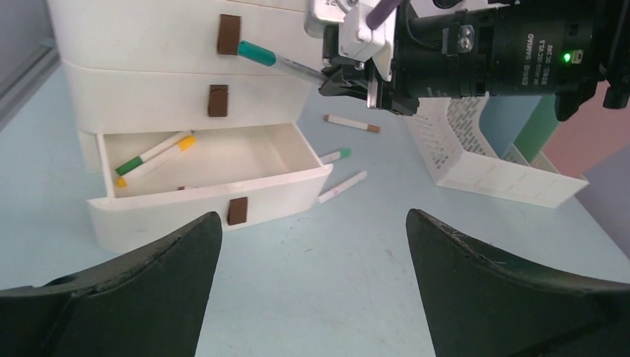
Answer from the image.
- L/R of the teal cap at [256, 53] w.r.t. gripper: left
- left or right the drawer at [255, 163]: left
